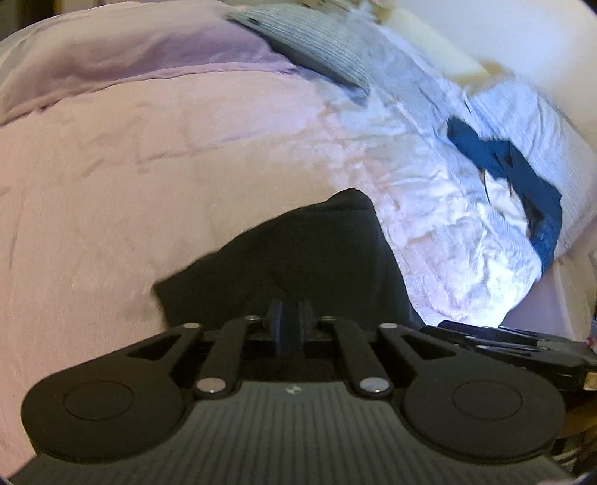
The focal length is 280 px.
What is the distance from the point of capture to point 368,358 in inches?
2.79

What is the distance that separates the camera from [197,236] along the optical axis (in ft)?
1.086

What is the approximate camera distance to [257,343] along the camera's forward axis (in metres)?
0.092

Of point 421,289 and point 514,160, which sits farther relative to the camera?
point 514,160

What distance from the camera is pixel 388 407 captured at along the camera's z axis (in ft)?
0.168

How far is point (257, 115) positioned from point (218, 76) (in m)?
0.158

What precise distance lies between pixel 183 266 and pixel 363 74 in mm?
644

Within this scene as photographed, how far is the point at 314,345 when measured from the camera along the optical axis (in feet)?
0.303

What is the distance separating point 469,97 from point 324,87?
0.605 m

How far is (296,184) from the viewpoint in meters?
0.437

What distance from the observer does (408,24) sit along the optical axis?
40.63 inches

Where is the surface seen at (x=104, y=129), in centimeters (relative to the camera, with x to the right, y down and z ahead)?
(-31.9, -18.7, 36.8)

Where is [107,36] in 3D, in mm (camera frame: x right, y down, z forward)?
(-399, -438, 374)

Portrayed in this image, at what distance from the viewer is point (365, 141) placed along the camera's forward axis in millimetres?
573

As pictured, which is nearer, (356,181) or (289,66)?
(356,181)

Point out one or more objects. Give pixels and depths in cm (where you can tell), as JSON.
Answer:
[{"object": "black garment", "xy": [309, 257]}, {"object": "blue garment", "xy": [514, 168], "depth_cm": 70.0}, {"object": "grey striped pillow", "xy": [317, 44], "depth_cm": 57.9}, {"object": "pink bed cover", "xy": [149, 157], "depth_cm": 37.5}]

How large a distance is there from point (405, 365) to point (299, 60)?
752 mm

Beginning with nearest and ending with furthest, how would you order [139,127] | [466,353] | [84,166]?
[466,353] → [84,166] → [139,127]
